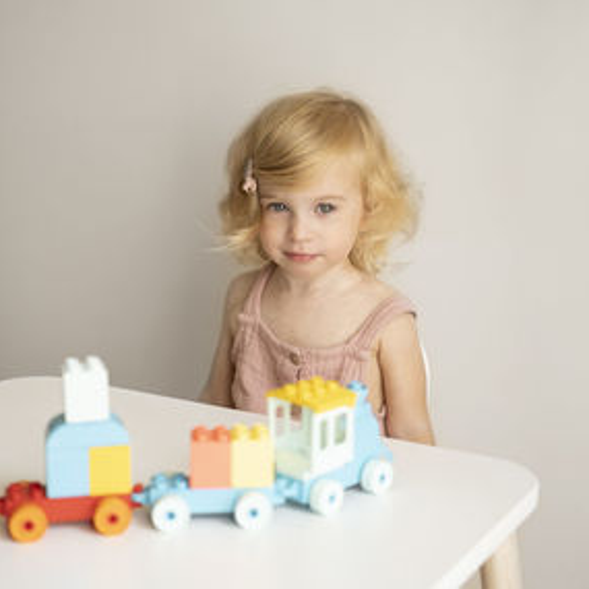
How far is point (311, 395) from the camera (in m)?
0.79
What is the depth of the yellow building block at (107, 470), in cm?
75.4
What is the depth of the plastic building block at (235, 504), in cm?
76.7
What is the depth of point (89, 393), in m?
0.74
